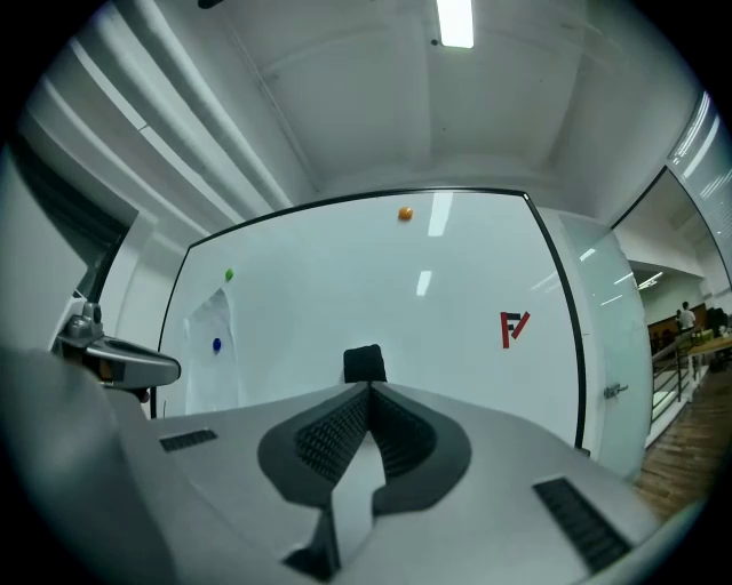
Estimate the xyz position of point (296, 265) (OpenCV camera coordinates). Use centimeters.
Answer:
(-15.4, -6.4, 35.1)

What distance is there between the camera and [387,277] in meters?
0.299

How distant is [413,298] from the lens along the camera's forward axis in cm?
27.5

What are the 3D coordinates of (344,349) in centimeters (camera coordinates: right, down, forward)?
(-3.8, 8.6, 26.8)

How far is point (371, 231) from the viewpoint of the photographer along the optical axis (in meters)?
0.342

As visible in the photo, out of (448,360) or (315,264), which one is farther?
(315,264)

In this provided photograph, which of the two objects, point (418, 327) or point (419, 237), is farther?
point (419, 237)

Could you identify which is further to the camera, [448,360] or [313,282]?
[313,282]

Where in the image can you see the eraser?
(363, 363)

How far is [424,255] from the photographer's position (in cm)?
29.9

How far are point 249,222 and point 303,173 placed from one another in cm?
161.8

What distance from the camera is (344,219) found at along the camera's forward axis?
1.211 feet

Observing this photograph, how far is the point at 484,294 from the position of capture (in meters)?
0.253

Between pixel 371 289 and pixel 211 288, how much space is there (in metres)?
0.472

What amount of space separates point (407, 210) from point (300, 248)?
0.247 m

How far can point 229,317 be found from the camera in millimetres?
340

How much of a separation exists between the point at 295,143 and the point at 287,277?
1.871 metres

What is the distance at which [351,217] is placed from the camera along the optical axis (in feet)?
1.207
